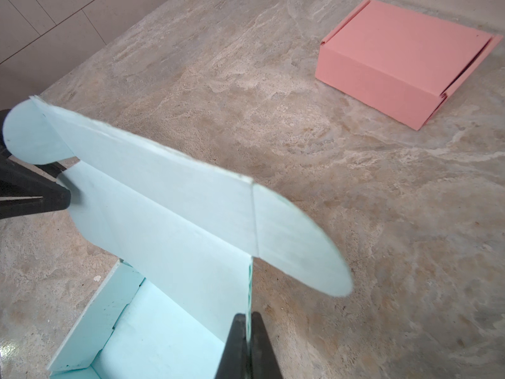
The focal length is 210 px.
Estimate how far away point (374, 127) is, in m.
0.26
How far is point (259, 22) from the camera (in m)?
0.39
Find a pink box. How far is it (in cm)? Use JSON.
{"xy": [397, 57], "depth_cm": 24.1}
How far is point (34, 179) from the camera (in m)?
0.14
